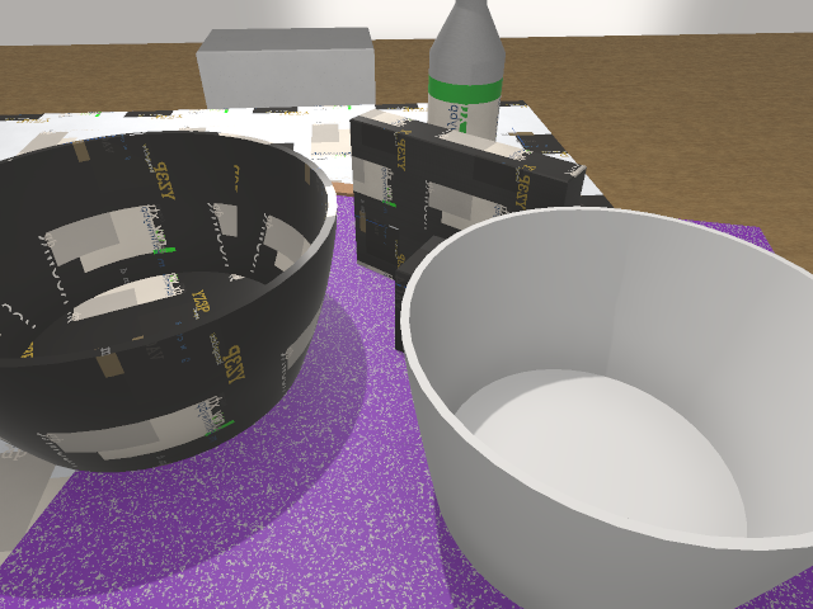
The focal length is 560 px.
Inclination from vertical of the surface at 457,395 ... 11°
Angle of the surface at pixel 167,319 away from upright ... 90°
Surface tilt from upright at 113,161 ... 9°
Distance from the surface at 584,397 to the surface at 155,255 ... 323mm
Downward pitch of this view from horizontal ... 38°
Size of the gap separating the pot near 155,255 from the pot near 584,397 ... 52mm
